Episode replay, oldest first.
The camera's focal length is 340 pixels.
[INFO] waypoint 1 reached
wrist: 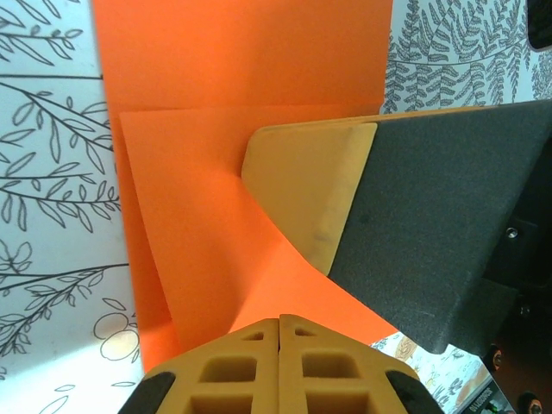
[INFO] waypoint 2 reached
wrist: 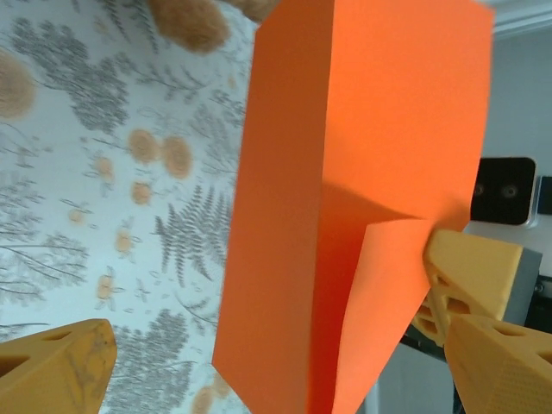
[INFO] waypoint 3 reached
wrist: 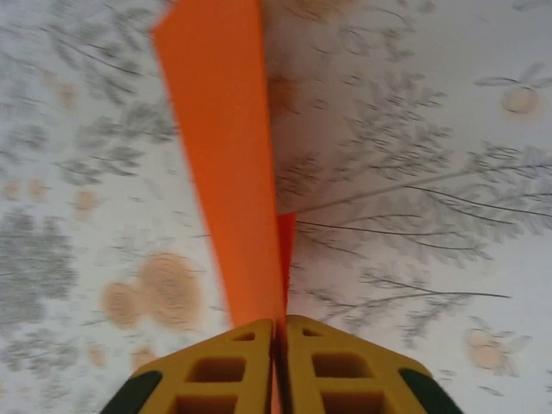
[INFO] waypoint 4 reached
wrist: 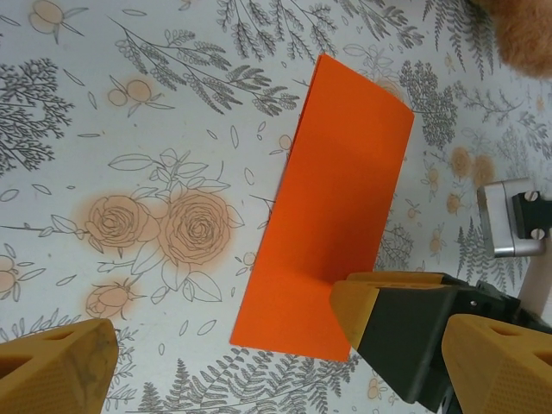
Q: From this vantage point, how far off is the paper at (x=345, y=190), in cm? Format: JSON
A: {"result_cm": 24.1}
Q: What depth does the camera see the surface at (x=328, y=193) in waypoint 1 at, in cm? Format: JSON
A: {"result_cm": 7.4}
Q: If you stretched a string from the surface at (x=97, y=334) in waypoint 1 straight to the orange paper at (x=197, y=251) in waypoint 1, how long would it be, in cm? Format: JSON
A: {"result_cm": 3.4}
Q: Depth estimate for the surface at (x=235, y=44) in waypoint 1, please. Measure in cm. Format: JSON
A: {"result_cm": 9.0}
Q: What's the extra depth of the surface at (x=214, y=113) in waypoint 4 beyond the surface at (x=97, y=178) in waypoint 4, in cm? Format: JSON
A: {"result_cm": 2.8}
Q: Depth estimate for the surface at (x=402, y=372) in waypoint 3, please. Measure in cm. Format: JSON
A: {"result_cm": 6.2}
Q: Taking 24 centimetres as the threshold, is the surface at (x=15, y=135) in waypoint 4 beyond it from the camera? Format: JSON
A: {"result": false}
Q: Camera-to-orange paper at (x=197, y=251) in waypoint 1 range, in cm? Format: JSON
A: {"result_cm": 10.1}
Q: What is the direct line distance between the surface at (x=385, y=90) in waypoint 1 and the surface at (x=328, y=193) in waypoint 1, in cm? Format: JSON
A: {"result_cm": 7.7}
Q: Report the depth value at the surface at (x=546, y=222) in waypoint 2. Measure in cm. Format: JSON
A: {"result_cm": 18.5}
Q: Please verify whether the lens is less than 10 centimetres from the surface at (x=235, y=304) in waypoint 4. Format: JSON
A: {"result": false}
